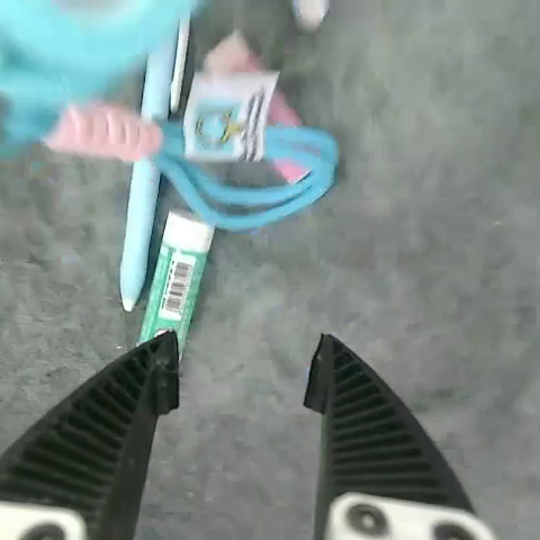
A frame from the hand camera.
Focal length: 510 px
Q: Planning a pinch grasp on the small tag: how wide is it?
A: I'd estimate 3.4 centimeters.
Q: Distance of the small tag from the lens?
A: 20.8 centimeters from the camera.
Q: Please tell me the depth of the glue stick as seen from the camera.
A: Maybe 22.6 centimeters.
